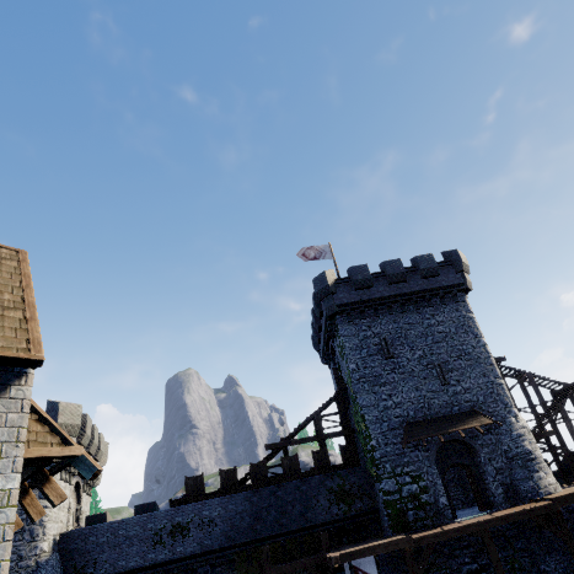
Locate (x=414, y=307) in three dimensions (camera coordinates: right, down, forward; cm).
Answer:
(931, 158, 2745)

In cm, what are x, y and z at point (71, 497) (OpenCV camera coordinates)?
(-1383, 1381, 2629)

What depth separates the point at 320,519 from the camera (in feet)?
73.8

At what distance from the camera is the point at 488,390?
24.1 metres

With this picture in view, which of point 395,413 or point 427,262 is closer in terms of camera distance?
point 395,413

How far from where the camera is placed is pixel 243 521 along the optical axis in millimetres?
22396

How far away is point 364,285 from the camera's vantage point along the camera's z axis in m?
27.7

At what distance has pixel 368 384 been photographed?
24759 millimetres

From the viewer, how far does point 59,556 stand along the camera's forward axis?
21.2 meters

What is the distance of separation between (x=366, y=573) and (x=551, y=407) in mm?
18749

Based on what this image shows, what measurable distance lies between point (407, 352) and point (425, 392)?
2931mm

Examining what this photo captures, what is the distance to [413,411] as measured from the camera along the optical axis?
23676mm

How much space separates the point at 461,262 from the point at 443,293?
2.83 metres

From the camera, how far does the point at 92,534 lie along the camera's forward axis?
2203 cm

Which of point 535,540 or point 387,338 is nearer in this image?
point 535,540

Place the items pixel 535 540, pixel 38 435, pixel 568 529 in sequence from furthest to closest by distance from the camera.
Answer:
1. pixel 535 540
2. pixel 568 529
3. pixel 38 435

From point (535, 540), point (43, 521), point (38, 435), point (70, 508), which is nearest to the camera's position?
point (38, 435)

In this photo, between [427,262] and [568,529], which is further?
[427,262]

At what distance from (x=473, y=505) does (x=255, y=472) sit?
16.7 metres

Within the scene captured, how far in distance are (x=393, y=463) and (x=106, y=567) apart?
16617 mm

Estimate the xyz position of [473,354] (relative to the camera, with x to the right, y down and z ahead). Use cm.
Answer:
(1277, 465, 2537)

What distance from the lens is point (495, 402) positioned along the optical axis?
23.6m

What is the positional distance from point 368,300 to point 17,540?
23627 mm
